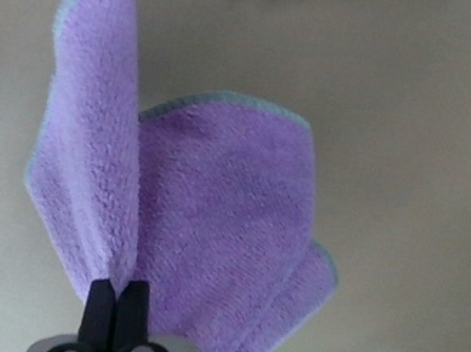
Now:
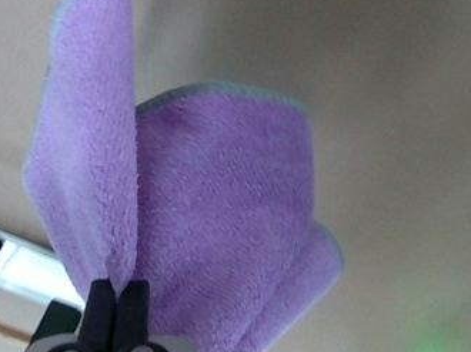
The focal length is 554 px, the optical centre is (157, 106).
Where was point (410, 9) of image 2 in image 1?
hidden
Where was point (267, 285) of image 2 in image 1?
moved
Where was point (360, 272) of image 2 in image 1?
out of view
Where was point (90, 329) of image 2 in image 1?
on the gripper
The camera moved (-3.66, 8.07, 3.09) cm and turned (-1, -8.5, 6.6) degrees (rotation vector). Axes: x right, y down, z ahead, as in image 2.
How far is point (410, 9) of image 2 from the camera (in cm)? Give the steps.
Match in image 1: hidden, so can't triangulate
Depth by eye ~ 36.3 cm
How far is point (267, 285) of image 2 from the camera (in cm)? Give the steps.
Match in image 1: it moved, so can't triangulate
Depth by eye ~ 18.5 cm
